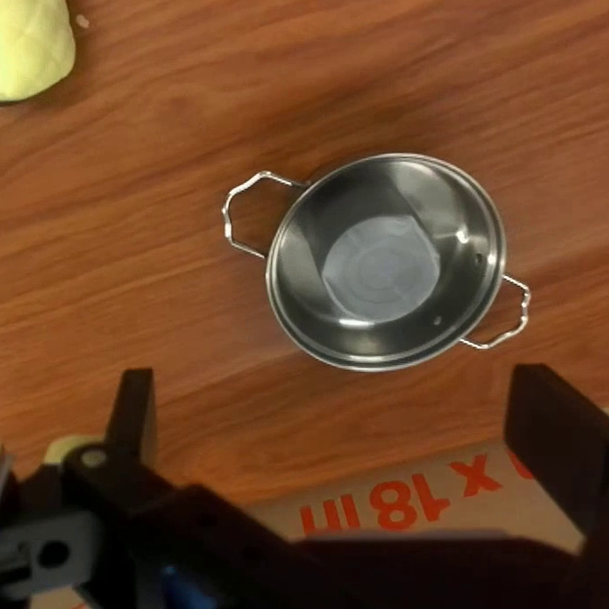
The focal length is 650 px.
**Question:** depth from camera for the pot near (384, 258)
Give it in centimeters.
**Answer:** The depth is 24.7 centimeters.

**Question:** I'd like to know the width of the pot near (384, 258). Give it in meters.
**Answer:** Something like 0.102 meters.

